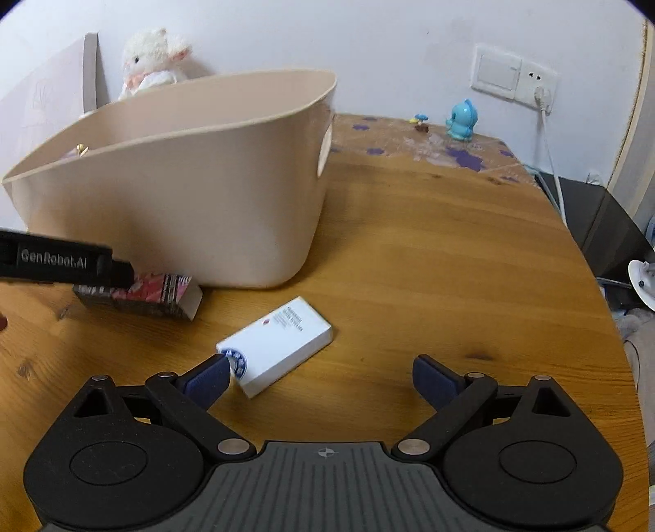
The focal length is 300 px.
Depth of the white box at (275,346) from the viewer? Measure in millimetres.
I'd estimate 165 millimetres.
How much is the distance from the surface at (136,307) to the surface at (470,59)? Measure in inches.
~23.7 inches
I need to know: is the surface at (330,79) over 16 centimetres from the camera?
yes
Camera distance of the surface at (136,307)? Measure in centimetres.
Approximately 18.5 centimetres.
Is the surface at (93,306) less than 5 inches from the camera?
no
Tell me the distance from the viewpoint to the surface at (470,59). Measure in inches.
The surface at (470,59) sits about 15.1 inches away.
